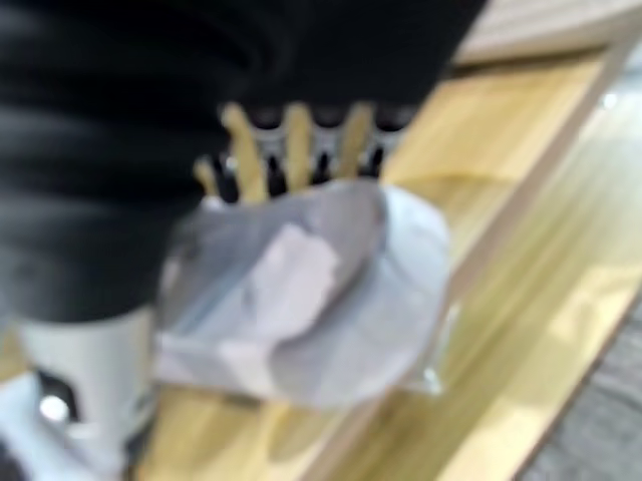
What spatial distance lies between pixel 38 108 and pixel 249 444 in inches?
5.31

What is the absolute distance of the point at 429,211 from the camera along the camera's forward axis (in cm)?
10.2

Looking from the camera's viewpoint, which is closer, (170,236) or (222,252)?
(170,236)

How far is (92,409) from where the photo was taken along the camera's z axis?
76mm

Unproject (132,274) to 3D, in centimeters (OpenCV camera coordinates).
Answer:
(-3.4, 0.4, 6.3)

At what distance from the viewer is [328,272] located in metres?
0.094

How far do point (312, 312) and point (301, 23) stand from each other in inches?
2.72

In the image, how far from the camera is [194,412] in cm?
15.2

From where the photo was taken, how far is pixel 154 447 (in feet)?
0.510

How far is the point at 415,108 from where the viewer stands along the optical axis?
86mm

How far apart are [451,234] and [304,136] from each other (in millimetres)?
81

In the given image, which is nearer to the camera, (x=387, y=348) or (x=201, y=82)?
(x=201, y=82)

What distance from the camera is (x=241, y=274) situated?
0.329 feet

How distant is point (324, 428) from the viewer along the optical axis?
0.121 metres

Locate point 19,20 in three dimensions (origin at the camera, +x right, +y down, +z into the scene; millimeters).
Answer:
(-34, -28, 37)

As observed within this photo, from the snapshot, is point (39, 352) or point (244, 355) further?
point (244, 355)

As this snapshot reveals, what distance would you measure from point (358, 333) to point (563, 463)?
23.7cm

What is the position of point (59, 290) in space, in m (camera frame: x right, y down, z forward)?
(-0.046, 0.006, 0.060)

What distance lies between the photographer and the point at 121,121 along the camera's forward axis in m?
0.046

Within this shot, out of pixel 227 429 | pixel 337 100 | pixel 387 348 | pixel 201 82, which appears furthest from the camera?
pixel 227 429

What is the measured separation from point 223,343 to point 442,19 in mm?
96

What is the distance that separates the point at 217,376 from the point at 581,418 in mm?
266

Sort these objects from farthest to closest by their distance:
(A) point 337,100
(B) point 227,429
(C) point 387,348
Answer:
(B) point 227,429 > (C) point 387,348 > (A) point 337,100
